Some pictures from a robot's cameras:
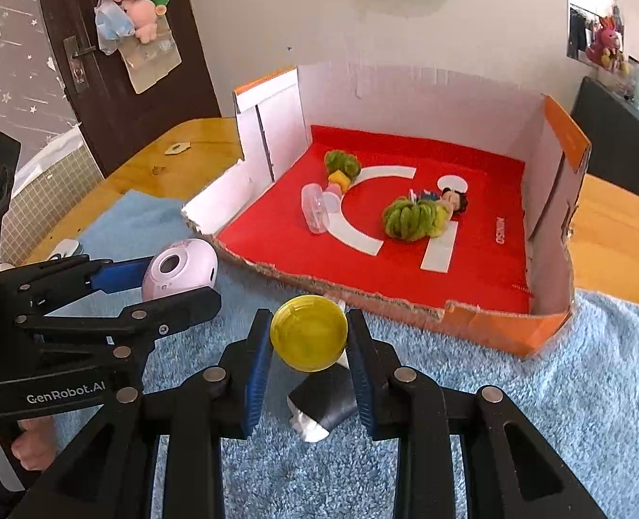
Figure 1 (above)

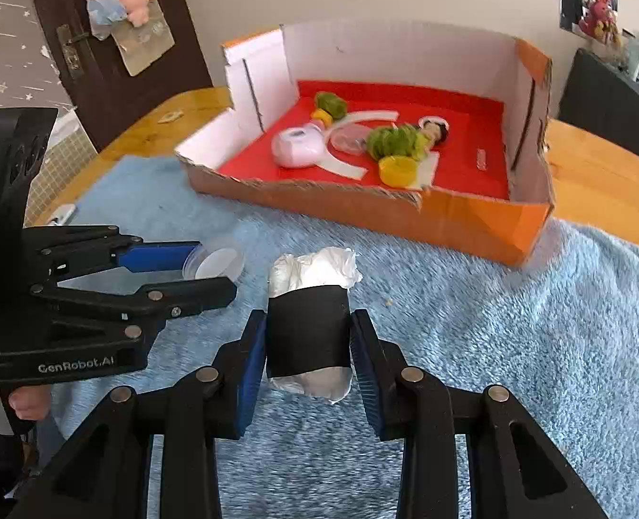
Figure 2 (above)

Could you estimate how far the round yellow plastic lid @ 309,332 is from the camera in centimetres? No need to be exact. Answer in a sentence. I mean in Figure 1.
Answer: The depth at the round yellow plastic lid @ 309,332 is 11 centimetres.
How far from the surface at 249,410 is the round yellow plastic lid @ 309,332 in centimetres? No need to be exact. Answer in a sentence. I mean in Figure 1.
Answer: The distance from the round yellow plastic lid @ 309,332 to the surface at 249,410 is 5 centimetres.
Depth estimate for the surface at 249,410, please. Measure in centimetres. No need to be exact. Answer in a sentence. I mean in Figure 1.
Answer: The surface at 249,410 lies at roughly 7 centimetres from the camera.
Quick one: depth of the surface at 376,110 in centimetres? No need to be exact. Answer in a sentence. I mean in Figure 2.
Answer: The surface at 376,110 has a depth from the camera of 30 centimetres.
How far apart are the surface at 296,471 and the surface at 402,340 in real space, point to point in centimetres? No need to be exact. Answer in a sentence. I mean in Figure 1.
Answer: The distance of the surface at 296,471 from the surface at 402,340 is about 10 centimetres.
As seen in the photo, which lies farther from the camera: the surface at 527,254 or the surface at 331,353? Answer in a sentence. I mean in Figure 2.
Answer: Of the surface at 527,254 and the surface at 331,353, the camera is farther from the surface at 527,254.
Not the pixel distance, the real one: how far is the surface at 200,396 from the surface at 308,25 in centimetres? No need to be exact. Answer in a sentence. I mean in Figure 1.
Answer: The direct distance between the surface at 200,396 and the surface at 308,25 works out to 138 centimetres.
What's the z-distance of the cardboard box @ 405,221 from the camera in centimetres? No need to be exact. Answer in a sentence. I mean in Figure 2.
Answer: Measured from the camera, the cardboard box @ 405,221 is 16 centimetres away.
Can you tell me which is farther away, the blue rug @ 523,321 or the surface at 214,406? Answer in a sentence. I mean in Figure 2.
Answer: Checking the blue rug @ 523,321 against the surface at 214,406, the farther from the camera turns out to be the blue rug @ 523,321.
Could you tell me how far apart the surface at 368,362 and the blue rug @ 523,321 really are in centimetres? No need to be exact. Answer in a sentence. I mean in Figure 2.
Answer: The straight-line distance between the surface at 368,362 and the blue rug @ 523,321 is 11 centimetres.
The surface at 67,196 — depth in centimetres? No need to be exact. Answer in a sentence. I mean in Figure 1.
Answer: The surface at 67,196 has a depth from the camera of 78 centimetres.
